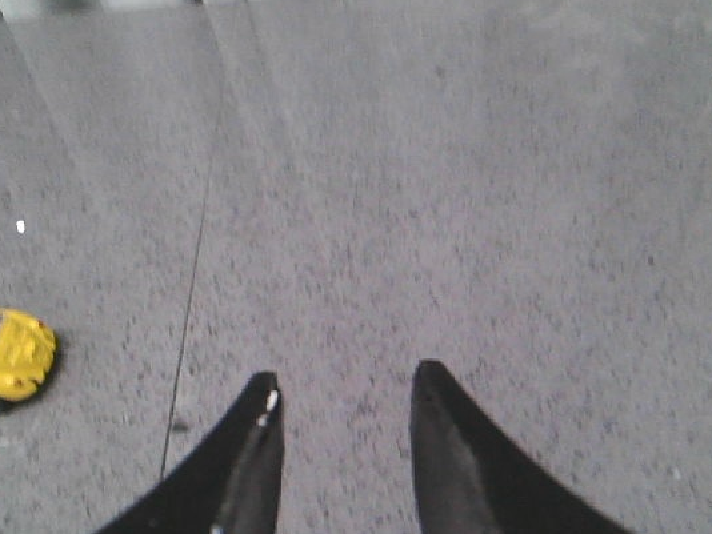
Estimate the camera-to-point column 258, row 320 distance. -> 0.327 meters.
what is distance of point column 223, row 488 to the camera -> The depth is 0.077 meters.
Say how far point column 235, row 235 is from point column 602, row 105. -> That's roughly 0.266 meters.
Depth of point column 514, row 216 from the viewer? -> Maybe 0.373 meters.
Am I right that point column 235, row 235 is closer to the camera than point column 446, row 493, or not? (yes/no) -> no
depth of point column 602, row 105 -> Point column 602, row 105 sits about 0.451 meters away.
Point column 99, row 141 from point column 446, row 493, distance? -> Around 0.430 meters.
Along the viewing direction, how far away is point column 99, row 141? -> 0.455 meters from the camera.
